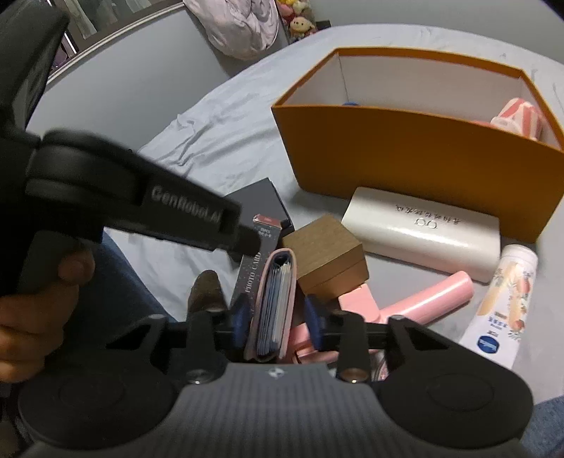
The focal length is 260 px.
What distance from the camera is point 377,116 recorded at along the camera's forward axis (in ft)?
0.596

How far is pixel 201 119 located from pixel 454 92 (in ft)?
1.671

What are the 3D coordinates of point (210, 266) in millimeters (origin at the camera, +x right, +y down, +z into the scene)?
(-76, 30, 281)

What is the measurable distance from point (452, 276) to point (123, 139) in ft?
4.696

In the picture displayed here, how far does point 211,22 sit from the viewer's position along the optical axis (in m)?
1.065

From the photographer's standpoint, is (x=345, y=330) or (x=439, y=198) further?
(x=439, y=198)

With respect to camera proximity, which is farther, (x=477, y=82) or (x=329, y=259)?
(x=477, y=82)

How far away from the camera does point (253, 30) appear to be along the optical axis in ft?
3.925

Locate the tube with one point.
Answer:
[504,303]

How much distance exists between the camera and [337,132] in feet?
0.704

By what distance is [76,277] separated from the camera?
8.2 centimetres

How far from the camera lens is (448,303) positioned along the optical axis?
171 mm

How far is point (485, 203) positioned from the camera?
181mm

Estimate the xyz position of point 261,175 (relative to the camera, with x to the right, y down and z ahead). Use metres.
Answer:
(-0.024, -0.084, 0.344)

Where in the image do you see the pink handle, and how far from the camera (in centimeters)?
(423, 303), 17.8 centimeters

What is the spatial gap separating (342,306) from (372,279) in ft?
0.135

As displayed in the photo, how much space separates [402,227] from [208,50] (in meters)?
1.619

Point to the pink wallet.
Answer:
(275, 307)

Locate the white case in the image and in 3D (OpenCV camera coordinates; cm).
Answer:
(423, 229), at (12.5, -0.8, 20.5)

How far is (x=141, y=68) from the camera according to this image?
1016mm

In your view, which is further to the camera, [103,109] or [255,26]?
[255,26]
